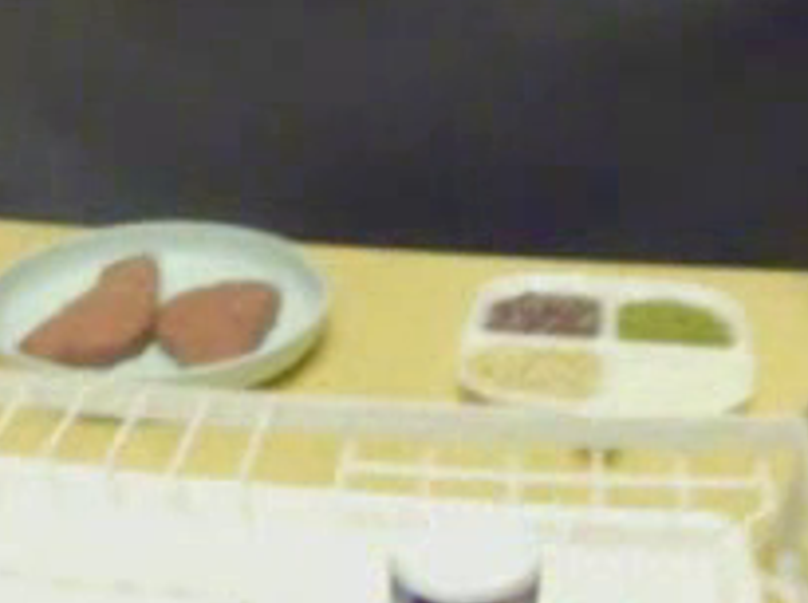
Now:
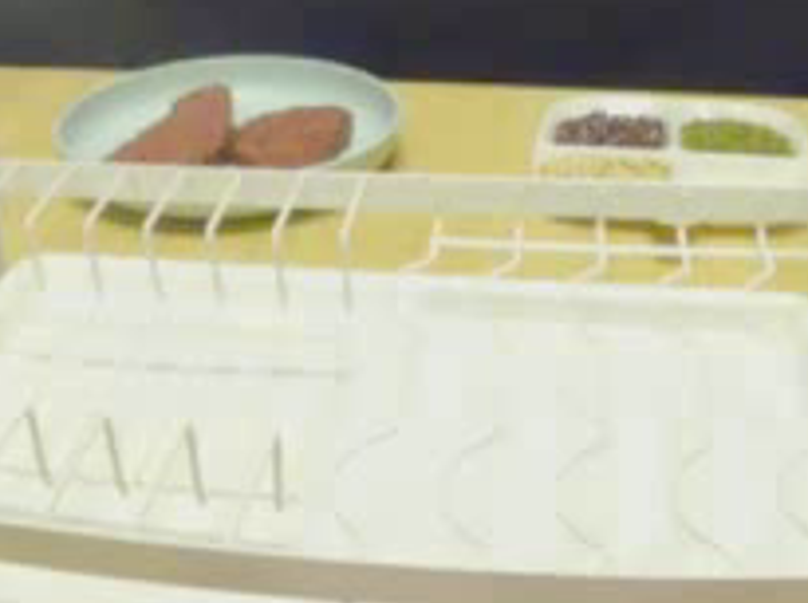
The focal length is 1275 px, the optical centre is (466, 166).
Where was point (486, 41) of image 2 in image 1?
[425, 202]
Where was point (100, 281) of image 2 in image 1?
[6, 487]
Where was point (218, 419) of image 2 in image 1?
out of view
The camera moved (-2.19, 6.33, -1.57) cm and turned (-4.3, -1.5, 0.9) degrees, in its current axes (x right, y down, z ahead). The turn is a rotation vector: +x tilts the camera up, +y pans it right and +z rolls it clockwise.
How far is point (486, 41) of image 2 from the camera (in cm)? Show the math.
In image 1: (425, 202)
Lens distortion: too large to triangulate
Depth ≈ 94.3 cm
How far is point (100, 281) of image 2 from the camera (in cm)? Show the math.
In image 1: (6, 487)
Lens distortion: too large to triangulate
Depth ≈ 54.5 cm
